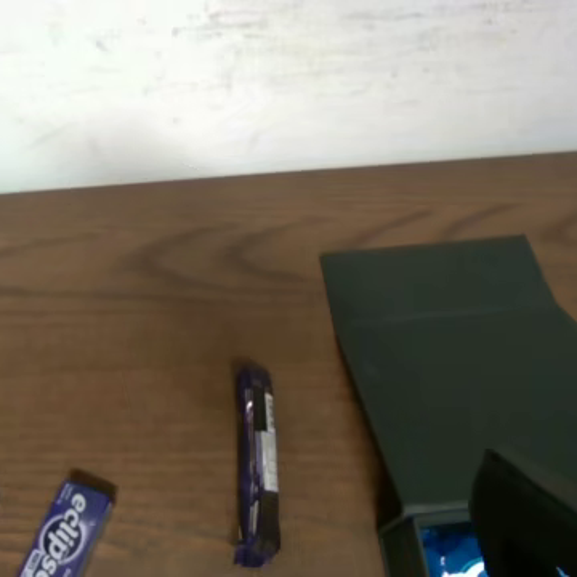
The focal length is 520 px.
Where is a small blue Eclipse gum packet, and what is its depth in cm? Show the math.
Location: (80, 510)
Opposite edges: (43, 520), (94, 544)
Apparent size = sqrt((94 - 43)^2 + (544 - 520)^2) = 56 px
True size: about 3.9 cm
Depth = focal length * true size / apparent size = 520 * 3.9 / 56 = 36.2 cm
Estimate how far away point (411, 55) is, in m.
0.48
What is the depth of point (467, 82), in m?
0.51
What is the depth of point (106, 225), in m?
0.52
